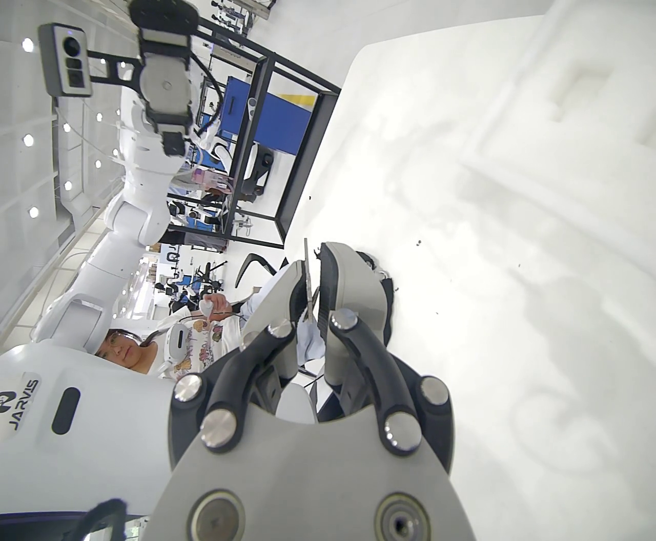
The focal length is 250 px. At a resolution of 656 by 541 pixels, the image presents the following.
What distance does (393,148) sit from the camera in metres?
0.44

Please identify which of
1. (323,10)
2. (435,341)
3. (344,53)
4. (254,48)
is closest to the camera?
(435,341)

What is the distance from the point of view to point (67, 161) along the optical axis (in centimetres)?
433.4

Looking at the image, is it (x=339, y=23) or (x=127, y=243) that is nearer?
(x=127, y=243)

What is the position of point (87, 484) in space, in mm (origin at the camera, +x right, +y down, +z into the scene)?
(-303, 296, 283)

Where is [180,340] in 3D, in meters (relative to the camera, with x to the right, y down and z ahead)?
(-0.520, 0.301, 0.909)

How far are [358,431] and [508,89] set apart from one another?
1.144 feet

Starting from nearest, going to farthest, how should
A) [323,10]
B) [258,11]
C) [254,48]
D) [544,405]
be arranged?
1. [544,405]
2. [254,48]
3. [323,10]
4. [258,11]

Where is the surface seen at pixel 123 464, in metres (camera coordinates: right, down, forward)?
(-0.274, 0.289, 0.318)

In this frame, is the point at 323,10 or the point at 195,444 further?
the point at 323,10

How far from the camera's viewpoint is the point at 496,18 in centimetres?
88.5

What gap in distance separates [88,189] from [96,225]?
0.79m

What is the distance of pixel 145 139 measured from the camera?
1.307 feet

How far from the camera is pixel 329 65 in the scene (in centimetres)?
224.0

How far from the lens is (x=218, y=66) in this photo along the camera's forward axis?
4.79 meters

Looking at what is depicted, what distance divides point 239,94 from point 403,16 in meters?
1.21

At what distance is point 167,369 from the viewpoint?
0.85 m

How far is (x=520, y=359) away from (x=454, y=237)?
157mm

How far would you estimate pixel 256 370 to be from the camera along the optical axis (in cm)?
7.4

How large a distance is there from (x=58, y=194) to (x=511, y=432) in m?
6.72

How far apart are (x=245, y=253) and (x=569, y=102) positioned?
3738mm

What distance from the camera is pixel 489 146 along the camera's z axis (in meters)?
0.25

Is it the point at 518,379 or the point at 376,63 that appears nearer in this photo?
the point at 518,379
